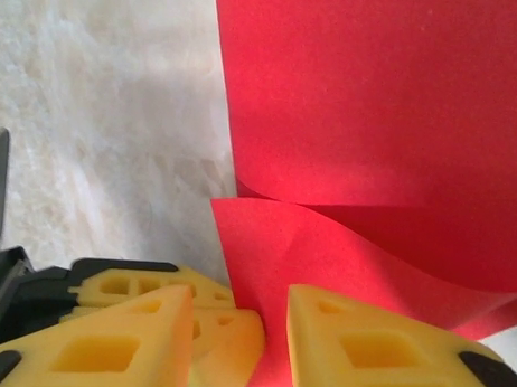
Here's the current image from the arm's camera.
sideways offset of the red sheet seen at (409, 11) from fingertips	3.5 cm to the right
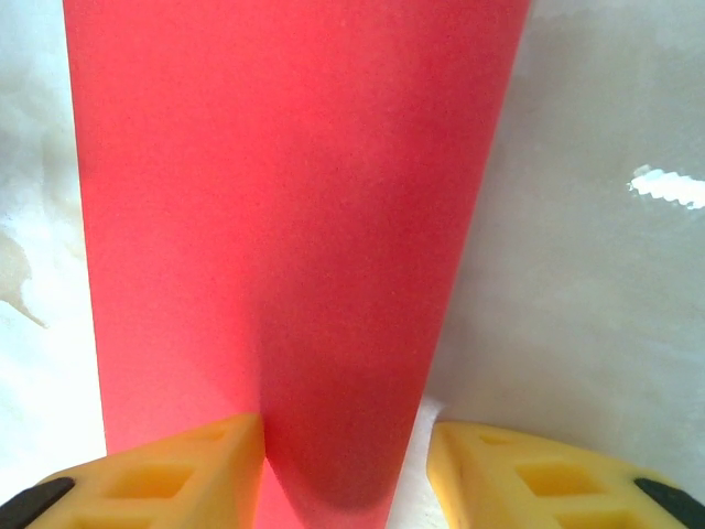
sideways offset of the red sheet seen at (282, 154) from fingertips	1.3 cm to the left
